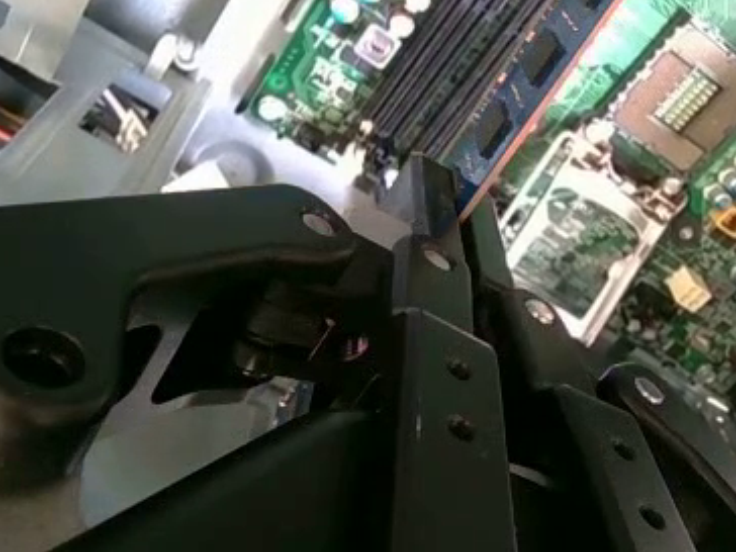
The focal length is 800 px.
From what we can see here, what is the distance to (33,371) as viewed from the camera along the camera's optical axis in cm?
7.1

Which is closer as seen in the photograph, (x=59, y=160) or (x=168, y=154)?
(x=59, y=160)

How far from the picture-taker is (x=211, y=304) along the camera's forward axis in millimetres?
101

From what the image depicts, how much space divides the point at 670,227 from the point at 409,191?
172 mm

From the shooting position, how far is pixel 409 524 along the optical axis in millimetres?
67

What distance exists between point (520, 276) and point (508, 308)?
16.9cm

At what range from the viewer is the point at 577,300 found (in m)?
0.291

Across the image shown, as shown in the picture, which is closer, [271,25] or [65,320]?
[65,320]

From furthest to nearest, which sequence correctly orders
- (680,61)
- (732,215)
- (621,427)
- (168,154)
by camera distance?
(732,215), (680,61), (168,154), (621,427)

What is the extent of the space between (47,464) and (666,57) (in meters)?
0.232

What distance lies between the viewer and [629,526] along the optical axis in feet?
0.254

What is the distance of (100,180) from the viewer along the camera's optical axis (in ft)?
0.652

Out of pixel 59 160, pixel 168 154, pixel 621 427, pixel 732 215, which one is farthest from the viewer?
pixel 732 215

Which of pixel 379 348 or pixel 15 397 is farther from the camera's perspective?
pixel 379 348

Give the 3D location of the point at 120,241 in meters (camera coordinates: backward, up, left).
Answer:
(-0.088, 0.004, 0.027)

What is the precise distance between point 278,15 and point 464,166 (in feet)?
0.415

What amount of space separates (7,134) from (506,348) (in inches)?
7.70

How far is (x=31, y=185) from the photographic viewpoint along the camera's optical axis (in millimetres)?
183

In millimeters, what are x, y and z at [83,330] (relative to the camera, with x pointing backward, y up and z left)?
(-75, -5, 26)

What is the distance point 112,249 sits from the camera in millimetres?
86

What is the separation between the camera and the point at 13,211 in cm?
8.5

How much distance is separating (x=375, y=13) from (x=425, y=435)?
0.624 feet

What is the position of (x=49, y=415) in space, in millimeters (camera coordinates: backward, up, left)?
(-67, -11, 26)
